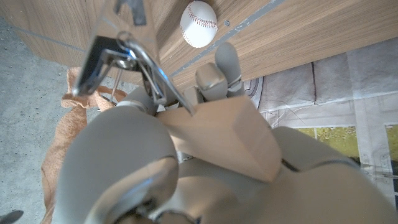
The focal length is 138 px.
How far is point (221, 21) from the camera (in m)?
0.305
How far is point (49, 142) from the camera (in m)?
0.582
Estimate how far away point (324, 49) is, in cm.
35.8
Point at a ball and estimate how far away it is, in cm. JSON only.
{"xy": [199, 23], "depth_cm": 24.4}
